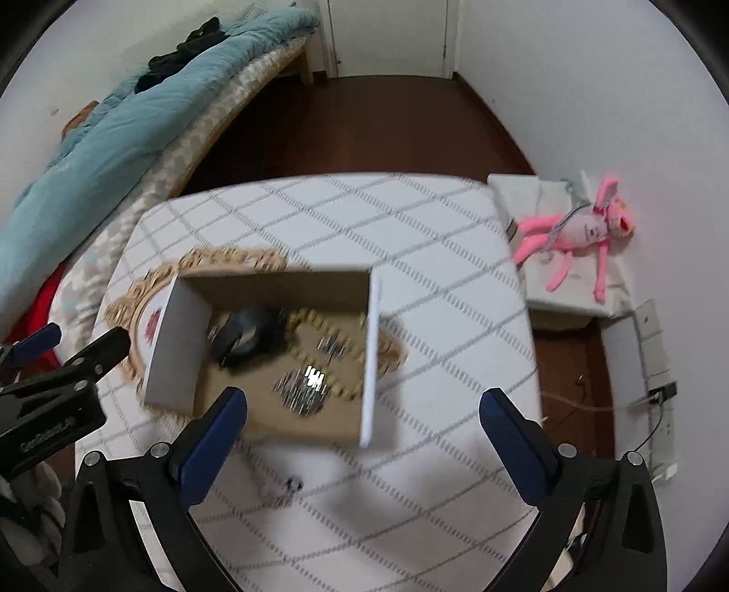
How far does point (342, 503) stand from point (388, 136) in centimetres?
133.4

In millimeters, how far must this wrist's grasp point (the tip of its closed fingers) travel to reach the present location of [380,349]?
114

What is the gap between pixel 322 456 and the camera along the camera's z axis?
0.21m

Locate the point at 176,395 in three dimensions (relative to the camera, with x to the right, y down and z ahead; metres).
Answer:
(-0.165, 0.076, 0.200)

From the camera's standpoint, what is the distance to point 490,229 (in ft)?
0.97

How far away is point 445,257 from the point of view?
28.0cm

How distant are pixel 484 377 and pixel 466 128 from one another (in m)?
1.42

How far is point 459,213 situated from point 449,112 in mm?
1400

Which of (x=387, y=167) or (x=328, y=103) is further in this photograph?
(x=328, y=103)

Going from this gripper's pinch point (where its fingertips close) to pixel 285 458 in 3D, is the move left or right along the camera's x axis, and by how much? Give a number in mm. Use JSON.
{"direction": "left", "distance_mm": 66}

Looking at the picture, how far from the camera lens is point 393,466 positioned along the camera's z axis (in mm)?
200

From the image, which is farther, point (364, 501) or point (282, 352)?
point (282, 352)

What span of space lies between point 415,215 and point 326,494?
0.976ft

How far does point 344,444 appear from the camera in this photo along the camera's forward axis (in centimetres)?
21.0

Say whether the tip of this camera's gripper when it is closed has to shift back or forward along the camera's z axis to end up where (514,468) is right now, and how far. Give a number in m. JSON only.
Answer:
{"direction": "back", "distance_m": 0.059}

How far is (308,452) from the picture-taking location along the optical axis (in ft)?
0.68

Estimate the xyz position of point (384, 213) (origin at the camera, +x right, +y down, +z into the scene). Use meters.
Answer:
(0.025, -0.110, 0.311)

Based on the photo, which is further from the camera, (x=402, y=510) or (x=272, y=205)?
(x=272, y=205)

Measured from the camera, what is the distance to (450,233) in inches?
11.56

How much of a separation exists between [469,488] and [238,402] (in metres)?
0.20

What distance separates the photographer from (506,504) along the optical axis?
0.17 m

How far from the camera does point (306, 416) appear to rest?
0.22 meters

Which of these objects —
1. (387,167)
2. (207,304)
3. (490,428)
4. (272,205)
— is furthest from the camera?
(387,167)

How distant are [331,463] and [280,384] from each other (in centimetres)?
8.1

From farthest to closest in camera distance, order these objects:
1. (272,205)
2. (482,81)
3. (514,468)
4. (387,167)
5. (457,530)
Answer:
(482,81)
(387,167)
(272,205)
(457,530)
(514,468)

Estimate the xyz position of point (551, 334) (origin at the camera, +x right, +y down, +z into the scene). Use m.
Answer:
(0.536, 0.073, 0.664)

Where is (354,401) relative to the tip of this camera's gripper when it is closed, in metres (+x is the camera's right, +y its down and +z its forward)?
(-0.008, 0.039, 0.093)
